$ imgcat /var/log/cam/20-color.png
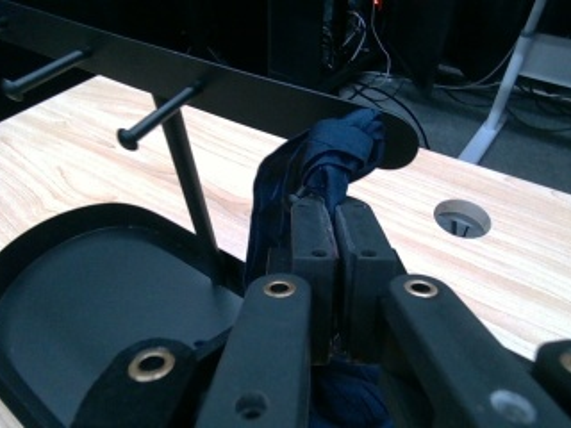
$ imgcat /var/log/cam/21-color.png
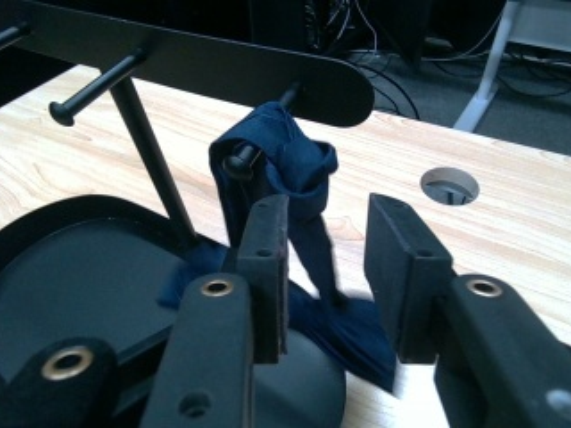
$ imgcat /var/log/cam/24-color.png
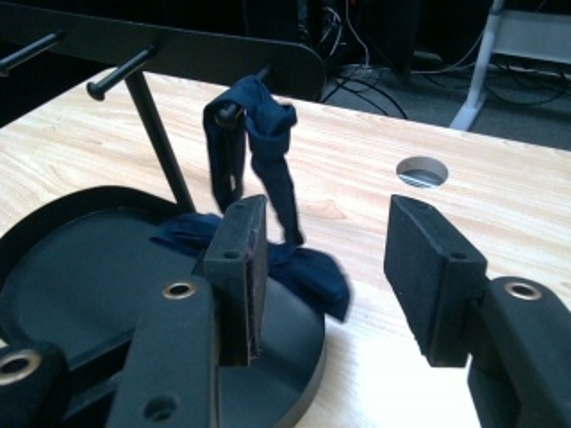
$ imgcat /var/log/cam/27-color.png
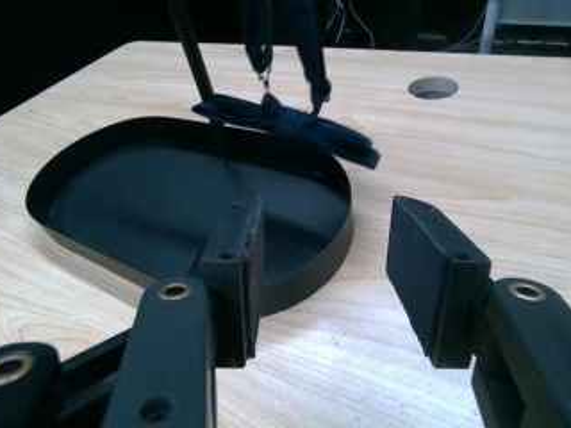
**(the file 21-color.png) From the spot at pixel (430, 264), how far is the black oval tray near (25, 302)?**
32.2 cm.

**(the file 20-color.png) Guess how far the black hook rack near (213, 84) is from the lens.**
15.7 cm.

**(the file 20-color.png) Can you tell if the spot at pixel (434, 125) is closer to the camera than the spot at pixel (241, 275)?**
Nope.

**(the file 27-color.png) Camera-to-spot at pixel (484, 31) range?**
137.0 cm.

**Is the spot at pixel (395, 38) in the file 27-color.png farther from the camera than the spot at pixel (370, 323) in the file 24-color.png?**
Yep.

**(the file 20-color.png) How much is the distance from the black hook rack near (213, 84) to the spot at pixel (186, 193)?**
9.2 cm.

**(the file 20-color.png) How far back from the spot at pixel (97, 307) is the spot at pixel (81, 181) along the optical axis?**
11.5 cm.

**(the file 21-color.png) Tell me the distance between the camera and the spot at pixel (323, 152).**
10.2 cm.

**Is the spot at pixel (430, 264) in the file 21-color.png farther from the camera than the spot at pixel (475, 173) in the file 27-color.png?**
Nope.

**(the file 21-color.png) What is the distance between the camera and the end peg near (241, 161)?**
9.4 cm.

